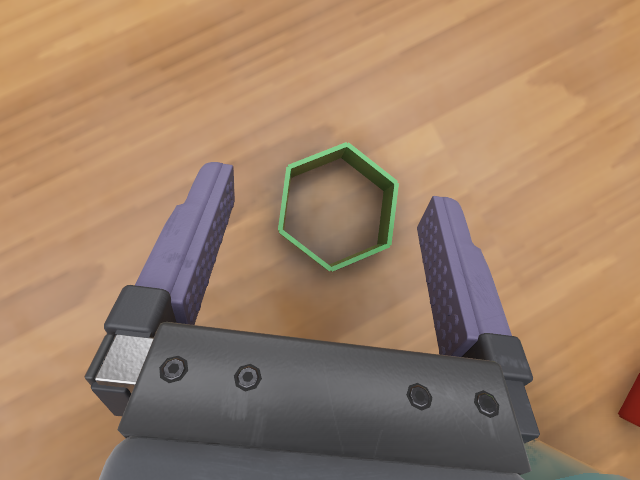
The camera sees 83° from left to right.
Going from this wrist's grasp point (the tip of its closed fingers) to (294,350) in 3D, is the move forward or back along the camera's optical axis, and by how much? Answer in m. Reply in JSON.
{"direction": "back", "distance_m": 0.061}

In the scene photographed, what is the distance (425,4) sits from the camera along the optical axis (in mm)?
191

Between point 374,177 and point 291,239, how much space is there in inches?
2.06

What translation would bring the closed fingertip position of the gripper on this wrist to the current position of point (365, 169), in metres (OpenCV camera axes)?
(0.018, -0.019, 0.046)

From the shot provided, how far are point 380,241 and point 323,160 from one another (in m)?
0.049

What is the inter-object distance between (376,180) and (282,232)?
0.180 ft

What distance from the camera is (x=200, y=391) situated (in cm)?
6.1

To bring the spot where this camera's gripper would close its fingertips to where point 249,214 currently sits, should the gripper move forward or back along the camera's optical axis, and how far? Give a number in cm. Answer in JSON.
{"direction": "forward", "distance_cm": 5.1}

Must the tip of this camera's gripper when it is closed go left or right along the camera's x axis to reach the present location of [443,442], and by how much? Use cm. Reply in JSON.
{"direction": "right", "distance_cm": 1.7}

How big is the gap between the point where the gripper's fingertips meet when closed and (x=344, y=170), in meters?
0.059

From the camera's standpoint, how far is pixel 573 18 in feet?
0.645

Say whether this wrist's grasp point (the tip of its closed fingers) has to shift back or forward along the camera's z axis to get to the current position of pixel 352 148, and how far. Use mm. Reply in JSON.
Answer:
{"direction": "forward", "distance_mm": 35}

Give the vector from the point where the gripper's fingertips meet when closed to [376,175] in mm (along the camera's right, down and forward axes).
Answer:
(23, -16, 43)

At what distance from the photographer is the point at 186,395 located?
60 millimetres

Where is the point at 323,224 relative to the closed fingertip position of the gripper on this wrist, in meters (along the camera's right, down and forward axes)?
(-0.002, 0.007, 0.053)

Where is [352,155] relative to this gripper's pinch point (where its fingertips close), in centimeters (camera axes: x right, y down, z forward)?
(1.1, -2.5, 4.1)

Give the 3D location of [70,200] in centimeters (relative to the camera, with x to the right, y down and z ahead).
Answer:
(-12.1, -1.9, 17.4)

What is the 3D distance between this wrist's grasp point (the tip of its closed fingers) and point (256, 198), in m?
0.063

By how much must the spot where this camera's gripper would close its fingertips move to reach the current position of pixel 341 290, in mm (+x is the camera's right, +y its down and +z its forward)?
(7, 41, 53)

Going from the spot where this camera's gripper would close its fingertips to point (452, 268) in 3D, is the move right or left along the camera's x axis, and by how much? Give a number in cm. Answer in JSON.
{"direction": "right", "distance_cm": 3.4}
